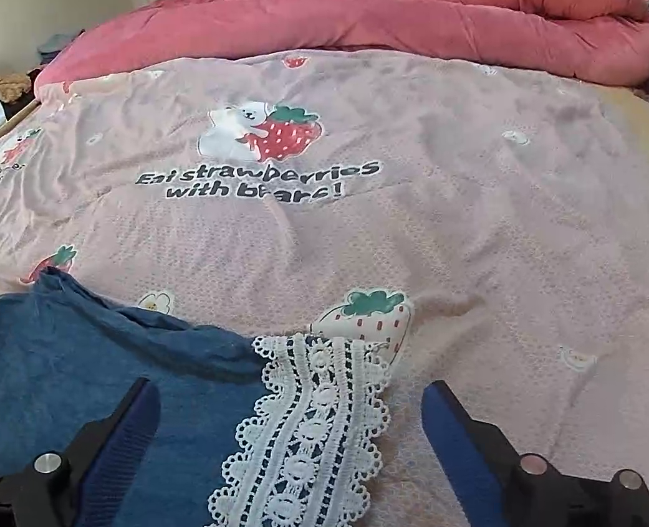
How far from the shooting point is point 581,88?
0.51 meters

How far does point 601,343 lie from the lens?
0.19 m

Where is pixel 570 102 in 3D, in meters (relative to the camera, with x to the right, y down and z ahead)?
(0.363, -0.238, 0.439)

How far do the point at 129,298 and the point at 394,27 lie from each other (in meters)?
0.60

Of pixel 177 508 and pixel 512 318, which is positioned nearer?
pixel 177 508

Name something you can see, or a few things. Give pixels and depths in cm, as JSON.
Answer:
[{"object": "rolled pink duvet", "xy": [388, 22], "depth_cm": 56.9}, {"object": "pants", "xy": [58, 374], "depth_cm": 20.6}]

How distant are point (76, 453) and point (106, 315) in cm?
18.6

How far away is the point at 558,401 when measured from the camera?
6.80 inches

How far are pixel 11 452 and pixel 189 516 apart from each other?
14.3cm

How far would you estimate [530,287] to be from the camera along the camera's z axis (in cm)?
23.0

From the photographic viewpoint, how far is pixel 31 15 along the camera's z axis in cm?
154.0

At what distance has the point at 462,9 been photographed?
0.57 metres

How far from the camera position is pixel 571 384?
17.8 centimetres

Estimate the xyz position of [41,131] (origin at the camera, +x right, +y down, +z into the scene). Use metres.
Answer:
(-0.568, -0.284, 0.591)

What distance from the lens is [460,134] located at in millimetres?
370

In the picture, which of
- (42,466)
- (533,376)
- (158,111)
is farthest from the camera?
(158,111)

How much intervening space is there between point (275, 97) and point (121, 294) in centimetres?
33.5

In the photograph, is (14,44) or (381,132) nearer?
(381,132)
